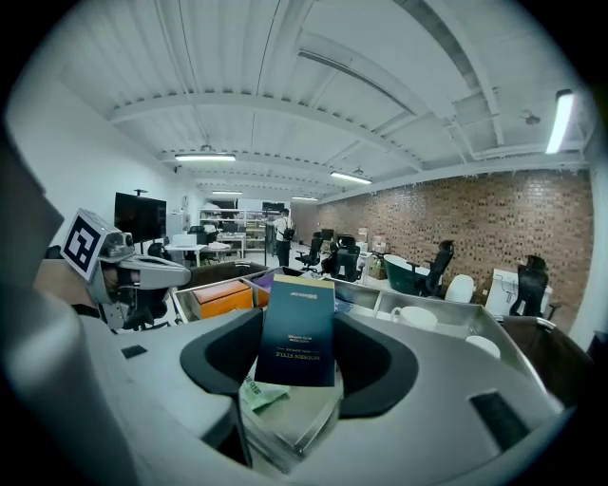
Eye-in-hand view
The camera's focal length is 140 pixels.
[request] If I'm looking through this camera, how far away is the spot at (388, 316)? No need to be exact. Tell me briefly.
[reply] From where the picture was taken, the spot at (388, 316) is about 37 cm away.
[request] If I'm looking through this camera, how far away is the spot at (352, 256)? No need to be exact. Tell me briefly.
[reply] From where the picture was taken, the spot at (352, 256) is about 230 cm away.
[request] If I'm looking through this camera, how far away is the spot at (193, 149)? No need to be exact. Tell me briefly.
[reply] From where the picture was taken, the spot at (193, 149) is about 238 cm away.
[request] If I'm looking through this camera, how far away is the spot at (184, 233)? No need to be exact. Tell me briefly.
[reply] From where the picture was taken, the spot at (184, 233) is about 271 cm away.
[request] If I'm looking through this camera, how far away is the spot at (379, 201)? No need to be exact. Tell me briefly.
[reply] From where the picture was taken, the spot at (379, 201) is about 374 cm away.
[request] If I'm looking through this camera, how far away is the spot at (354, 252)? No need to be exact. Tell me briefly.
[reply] From where the picture was taken, the spot at (354, 252) is about 226 cm away.
